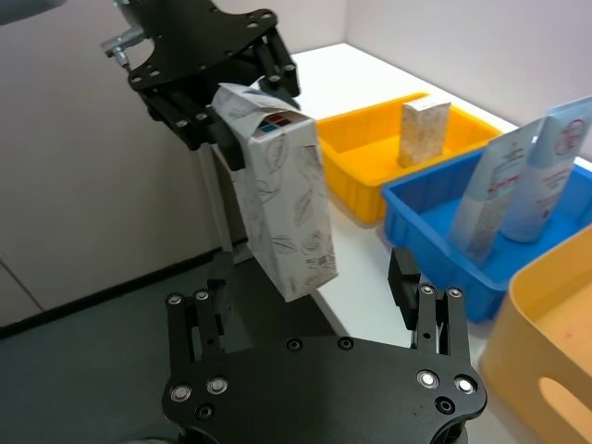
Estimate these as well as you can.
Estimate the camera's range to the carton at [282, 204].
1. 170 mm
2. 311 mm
1.
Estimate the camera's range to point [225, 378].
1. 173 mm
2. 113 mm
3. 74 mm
2.
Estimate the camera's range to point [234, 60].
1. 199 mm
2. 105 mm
1.
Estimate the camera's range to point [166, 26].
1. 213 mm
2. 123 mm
1.
